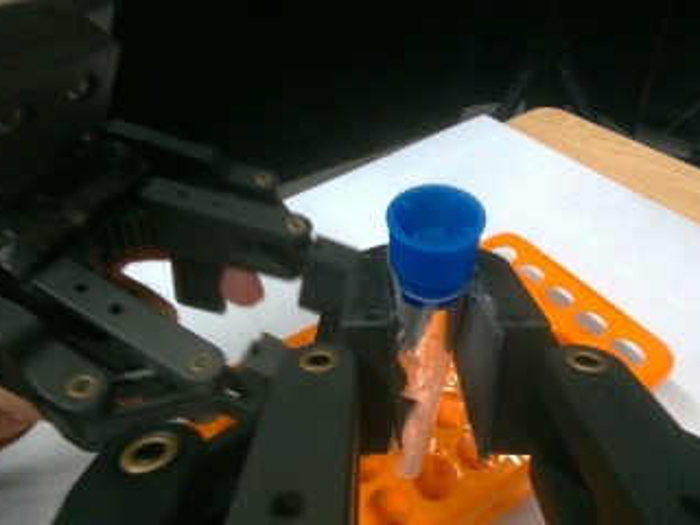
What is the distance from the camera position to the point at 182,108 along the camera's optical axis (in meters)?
0.926

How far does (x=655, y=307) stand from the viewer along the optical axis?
295 millimetres

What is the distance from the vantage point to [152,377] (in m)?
0.110

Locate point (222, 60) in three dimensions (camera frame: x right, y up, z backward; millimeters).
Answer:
(-243, 387, -920)

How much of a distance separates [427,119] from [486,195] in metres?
0.999

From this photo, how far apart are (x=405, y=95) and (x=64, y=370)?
124.3 centimetres

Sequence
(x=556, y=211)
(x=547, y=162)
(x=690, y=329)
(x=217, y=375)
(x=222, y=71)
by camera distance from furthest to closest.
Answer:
(x=222, y=71)
(x=547, y=162)
(x=556, y=211)
(x=690, y=329)
(x=217, y=375)

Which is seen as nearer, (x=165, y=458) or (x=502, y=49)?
(x=165, y=458)

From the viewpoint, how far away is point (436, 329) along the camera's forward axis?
0.081 metres

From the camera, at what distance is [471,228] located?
71 mm

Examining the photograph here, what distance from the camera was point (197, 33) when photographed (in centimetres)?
86.8

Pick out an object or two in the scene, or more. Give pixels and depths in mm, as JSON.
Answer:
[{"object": "test tube", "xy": [418, 370], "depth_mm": 88}, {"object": "orange rack", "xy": [591, 322], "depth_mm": 249}]

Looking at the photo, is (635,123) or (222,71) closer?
(222,71)

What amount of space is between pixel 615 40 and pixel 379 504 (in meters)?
1.447

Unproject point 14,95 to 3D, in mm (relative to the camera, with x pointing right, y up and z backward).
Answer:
(-80, 40, -118)

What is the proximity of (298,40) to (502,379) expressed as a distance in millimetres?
1038

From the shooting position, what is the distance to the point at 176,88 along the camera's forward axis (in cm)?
89.9

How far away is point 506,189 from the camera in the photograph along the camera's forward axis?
16.15 inches
